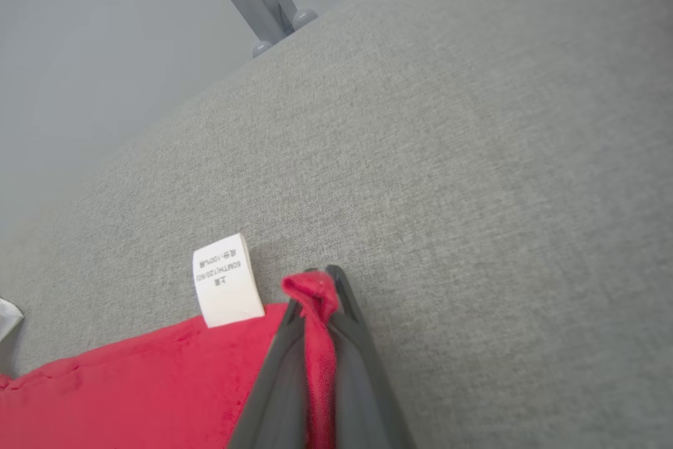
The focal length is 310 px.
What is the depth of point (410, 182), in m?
0.112
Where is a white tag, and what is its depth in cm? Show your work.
Pixel: (225, 280)
Edge pixels: (214, 243), (235, 321)
Apparent size = √((235 - 214)² + (321 - 243)²) = 81 px
Physical size ≈ 3.0 cm
Depth = focal length × physical size / apparent size = 310 × 3.0 / 81 = 11.5 cm
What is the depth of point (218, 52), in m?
0.481
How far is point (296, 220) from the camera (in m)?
0.129
